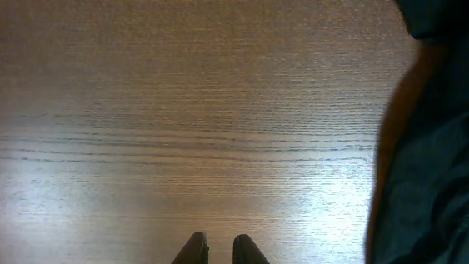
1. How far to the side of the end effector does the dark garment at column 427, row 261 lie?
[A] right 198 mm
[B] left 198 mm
A
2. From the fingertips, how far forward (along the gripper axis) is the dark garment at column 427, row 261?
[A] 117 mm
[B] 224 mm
A
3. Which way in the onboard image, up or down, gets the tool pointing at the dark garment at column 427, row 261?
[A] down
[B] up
A
